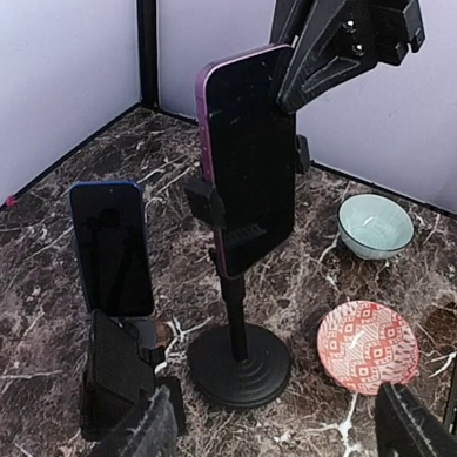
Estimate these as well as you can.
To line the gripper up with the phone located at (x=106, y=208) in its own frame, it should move 15.4 cm to the left and 7.0 cm down.
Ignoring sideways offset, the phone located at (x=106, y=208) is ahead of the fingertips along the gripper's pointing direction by 25.5 cm.
